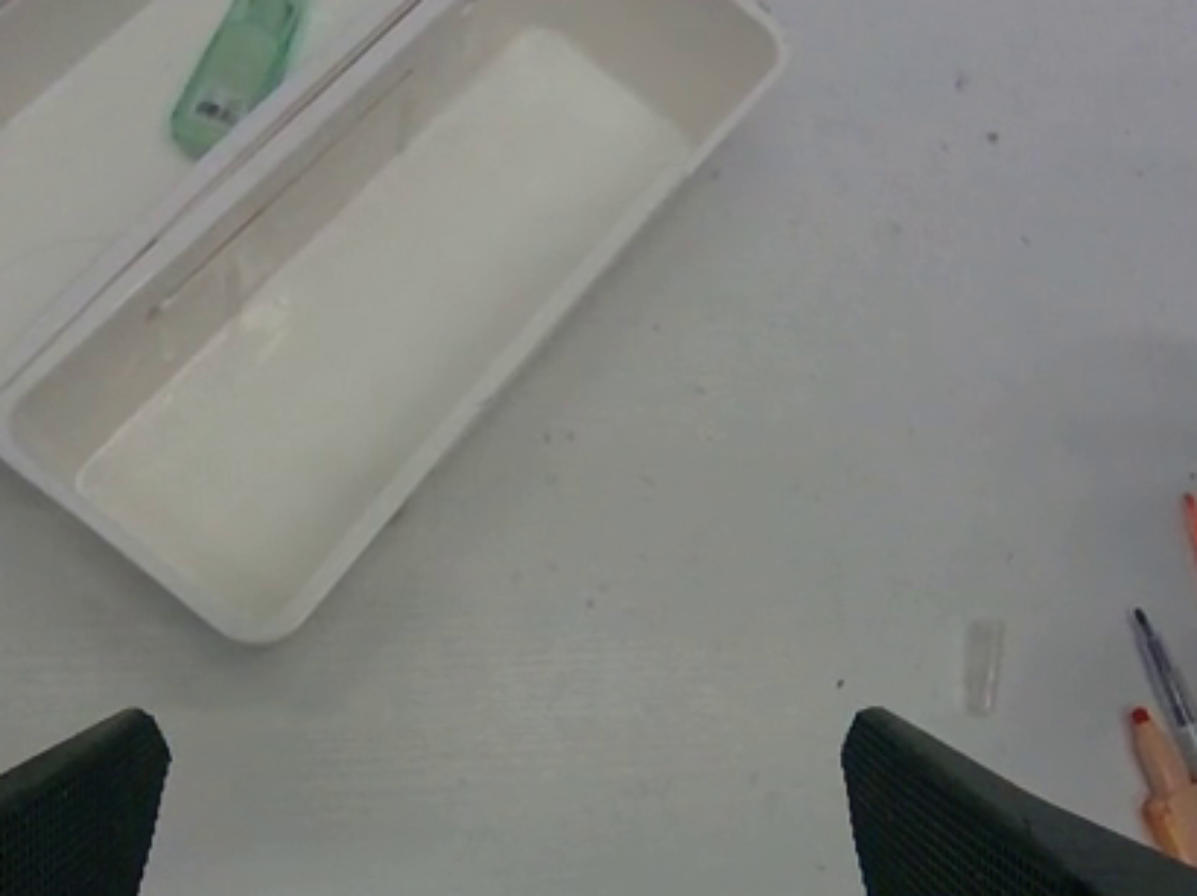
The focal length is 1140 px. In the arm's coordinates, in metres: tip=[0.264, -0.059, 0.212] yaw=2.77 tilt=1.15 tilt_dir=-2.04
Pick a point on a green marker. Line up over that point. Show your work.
Green marker: pixel (240, 53)
Spot straight below the gripper: (366, 880)
Offset right in the image ~ -0.055 m
Offset up in the image ~ 0.265 m
Image right, in the arm's axes = (cos(yaw), sin(yaw)) = (cos(2.77), sin(2.77)) = (-0.932, 0.363)
Image up, in the arm's axes = (-sin(yaw), cos(yaw)) = (-0.363, -0.932)
Move = offset right * image right + offset up * image up = -0.055 * (-0.932, 0.363) + 0.265 * (-0.363, -0.932) = (-0.045, -0.267) m
Goal = tip + move = (0.264, -0.059) + (-0.045, -0.267) = (0.219, -0.326) m
Distance to move = sqrt((-0.045)**2 + (-0.267)**2) = 0.271 m
Lined up to begin with (within 0.02 m)? 0.271 >= 0.02, so no
